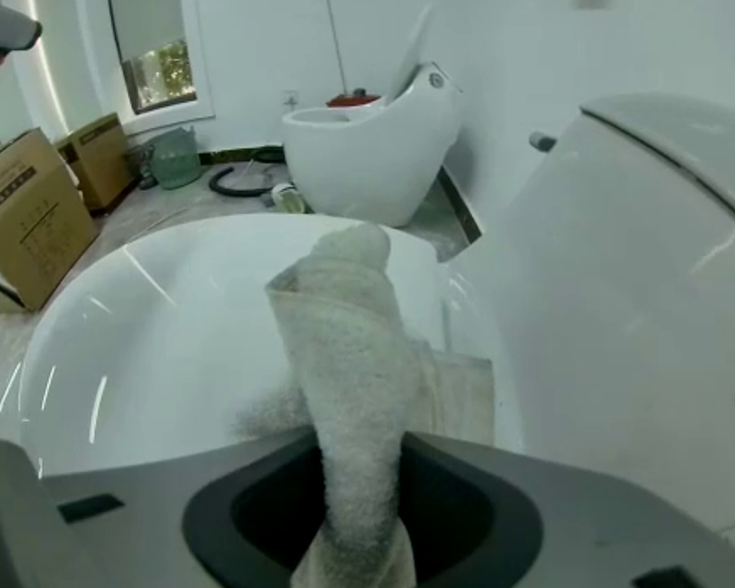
How far away does the surface at (454, 177) sit from the point where this was shot? Roughly is fine. Don't use digits.
Answer:
four feet
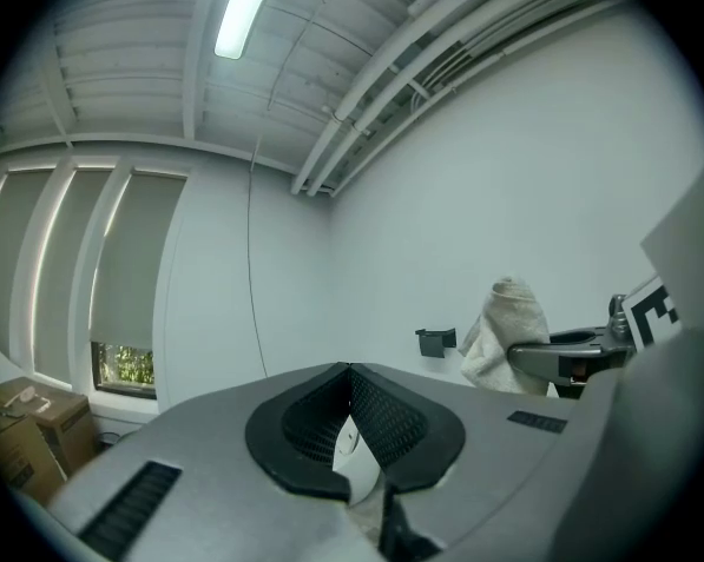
How far away does the surface at (341, 255) sit from the point where this was shot? Roughly is fine. Don't use digits.
Answer:
six feet
